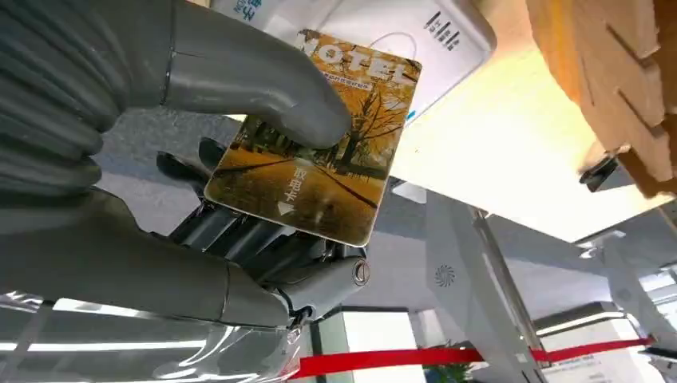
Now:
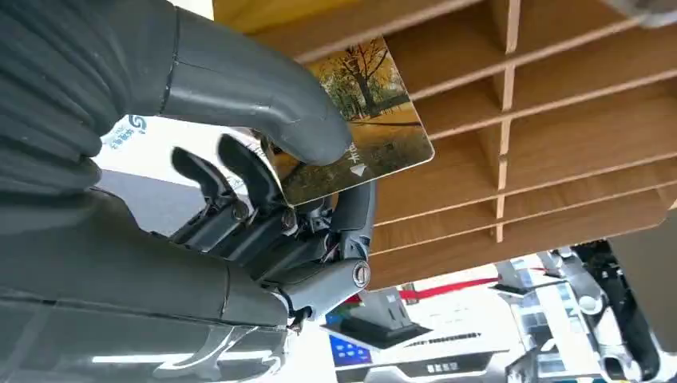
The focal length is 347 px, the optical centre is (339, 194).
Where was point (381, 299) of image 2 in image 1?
[510, 360]
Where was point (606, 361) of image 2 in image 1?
out of view
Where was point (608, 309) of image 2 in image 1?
out of view
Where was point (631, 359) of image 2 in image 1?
out of view
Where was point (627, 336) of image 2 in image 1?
out of view
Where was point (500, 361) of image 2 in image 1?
out of view
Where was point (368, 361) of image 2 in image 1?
out of view
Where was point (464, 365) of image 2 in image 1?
out of view
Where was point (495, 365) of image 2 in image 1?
out of view
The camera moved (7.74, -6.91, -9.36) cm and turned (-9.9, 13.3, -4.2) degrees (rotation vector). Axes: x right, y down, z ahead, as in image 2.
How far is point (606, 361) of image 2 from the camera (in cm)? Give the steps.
Same point in image 1: out of view, so can't triangulate
Estimated depth: about 152.7 cm
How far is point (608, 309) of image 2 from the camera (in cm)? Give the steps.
Same point in image 1: out of view, so can't triangulate
Estimated depth: about 156.4 cm
